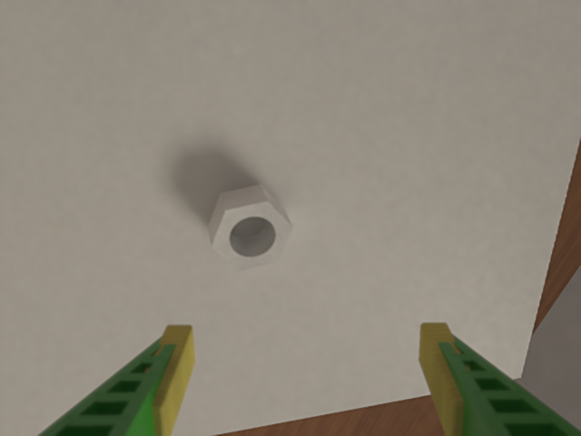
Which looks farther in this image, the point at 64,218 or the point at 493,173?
the point at 493,173

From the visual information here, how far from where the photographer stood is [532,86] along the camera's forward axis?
0.22 m

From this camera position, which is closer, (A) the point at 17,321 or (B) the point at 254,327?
(A) the point at 17,321

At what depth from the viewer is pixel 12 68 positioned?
17.5 centimetres

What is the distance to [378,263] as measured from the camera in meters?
0.24

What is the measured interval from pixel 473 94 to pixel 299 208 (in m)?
0.08

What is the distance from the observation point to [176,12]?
0.18 meters

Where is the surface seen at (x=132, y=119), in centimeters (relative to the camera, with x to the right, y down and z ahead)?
(-5.1, -3.2, 19.1)

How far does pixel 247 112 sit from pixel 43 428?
0.520ft

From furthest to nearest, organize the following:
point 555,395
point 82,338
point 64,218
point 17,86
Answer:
1. point 555,395
2. point 82,338
3. point 64,218
4. point 17,86

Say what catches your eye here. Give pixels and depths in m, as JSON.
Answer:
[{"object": "box", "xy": [338, 132], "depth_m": 0.209}]

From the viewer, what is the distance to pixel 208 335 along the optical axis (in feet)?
0.79

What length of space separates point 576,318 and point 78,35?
669mm

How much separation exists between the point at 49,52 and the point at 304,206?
0.10 m

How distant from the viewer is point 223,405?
261 millimetres

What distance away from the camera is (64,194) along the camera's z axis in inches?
7.79

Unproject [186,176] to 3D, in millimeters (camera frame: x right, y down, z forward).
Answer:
(-36, -14, 204)

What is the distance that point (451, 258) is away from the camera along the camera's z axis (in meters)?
0.25
